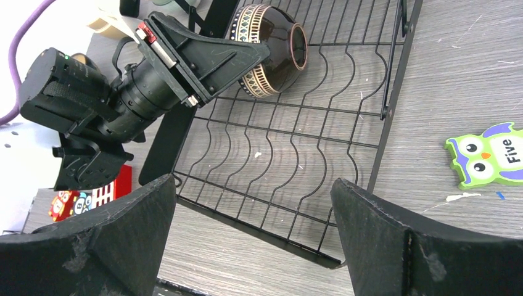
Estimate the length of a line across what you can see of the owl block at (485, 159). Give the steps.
Real size ≈ 4.7 cm
Endpoints: (483, 133), (487, 184)
Size in the image = sqrt((487 - 483)^2 + (184 - 133)^2) = 51 px
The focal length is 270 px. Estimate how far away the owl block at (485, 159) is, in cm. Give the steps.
Distance = focal length * real size / size in the image = 270 * 4.7 / 51 = 24.9 cm
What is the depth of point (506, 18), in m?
0.278
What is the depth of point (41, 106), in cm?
24.3
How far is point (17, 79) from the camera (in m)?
0.264
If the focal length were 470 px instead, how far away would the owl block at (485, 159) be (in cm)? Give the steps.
Distance = focal length * real size / size in the image = 470 * 4.7 / 51 = 43.3 cm
